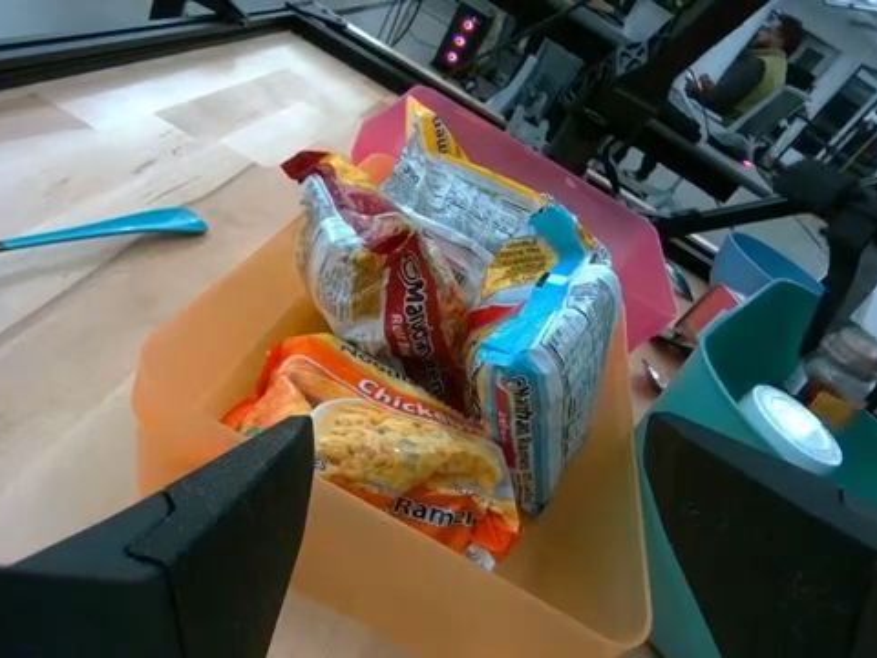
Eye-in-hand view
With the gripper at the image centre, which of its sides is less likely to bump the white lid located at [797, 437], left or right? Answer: left
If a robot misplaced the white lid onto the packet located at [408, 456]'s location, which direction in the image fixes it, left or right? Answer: right
